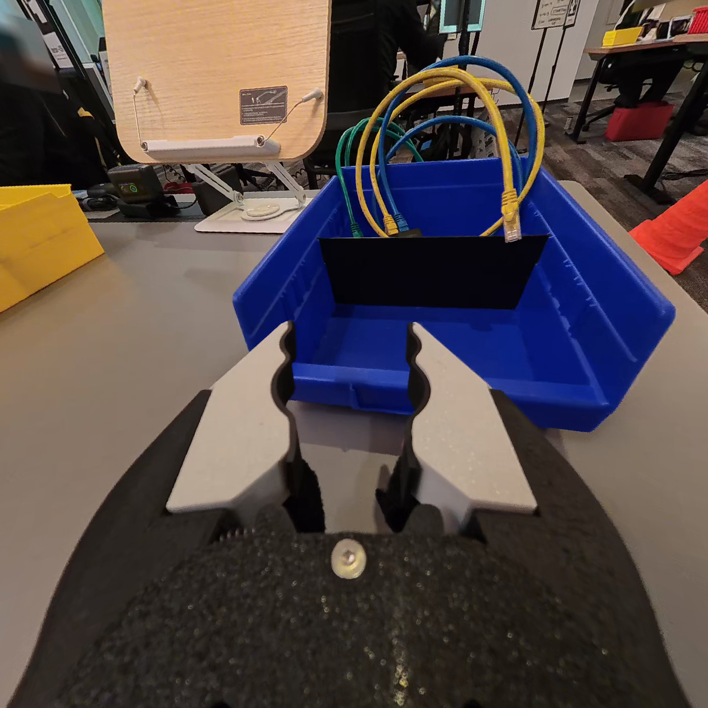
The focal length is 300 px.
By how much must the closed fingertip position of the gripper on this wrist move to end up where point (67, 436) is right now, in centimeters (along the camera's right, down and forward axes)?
(-22.9, 8.1, 8.5)

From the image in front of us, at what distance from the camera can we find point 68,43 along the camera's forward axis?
0.784 m

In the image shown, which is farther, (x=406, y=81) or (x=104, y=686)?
(x=406, y=81)

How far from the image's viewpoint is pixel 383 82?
1438mm

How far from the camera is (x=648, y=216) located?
1831 millimetres

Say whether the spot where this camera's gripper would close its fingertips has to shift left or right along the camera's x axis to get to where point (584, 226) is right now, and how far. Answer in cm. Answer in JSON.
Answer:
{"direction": "right", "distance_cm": 15.1}

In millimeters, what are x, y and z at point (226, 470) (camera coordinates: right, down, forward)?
(-29, 27, 68)

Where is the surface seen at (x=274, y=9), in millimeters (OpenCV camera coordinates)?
(-95, -414, 357)

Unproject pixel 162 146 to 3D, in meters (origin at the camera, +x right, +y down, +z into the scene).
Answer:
(-0.269, -0.291, 0.417)

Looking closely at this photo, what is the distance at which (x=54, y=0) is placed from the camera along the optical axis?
3.983 m

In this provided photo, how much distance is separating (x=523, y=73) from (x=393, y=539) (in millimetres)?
6712

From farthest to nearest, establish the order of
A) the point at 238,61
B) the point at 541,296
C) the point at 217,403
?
the point at 238,61, the point at 541,296, the point at 217,403

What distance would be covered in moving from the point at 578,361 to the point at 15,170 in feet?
4.823

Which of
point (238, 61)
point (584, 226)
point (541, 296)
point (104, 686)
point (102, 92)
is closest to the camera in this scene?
point (104, 686)

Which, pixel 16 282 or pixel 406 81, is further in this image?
pixel 16 282

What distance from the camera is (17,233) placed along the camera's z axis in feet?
1.284

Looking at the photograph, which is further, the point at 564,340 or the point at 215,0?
the point at 215,0

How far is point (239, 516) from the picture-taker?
6.4cm

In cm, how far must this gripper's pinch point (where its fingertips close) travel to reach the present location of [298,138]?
35.8

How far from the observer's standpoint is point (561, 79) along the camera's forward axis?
4.623m

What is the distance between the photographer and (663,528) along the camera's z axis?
0.156 meters

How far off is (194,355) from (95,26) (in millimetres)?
7347

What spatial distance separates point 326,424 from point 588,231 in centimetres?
21.7

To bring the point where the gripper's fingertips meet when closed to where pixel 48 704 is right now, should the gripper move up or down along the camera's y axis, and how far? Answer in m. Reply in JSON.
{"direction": "down", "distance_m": 0.061}

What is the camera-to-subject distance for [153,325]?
0.338m

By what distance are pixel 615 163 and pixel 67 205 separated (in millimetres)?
3755

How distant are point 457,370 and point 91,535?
0.099 metres
